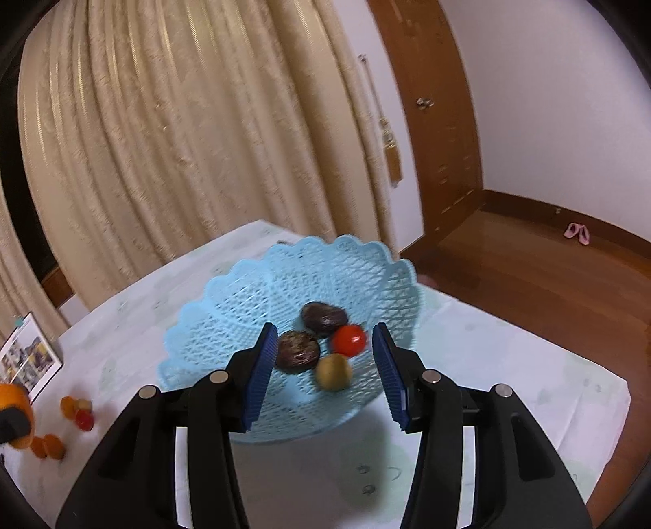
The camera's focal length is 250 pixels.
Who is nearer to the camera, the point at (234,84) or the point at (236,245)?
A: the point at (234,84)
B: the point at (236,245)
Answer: B
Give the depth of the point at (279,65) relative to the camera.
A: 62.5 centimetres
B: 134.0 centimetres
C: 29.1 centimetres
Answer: A
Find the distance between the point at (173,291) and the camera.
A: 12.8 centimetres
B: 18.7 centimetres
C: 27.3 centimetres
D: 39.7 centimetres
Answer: D
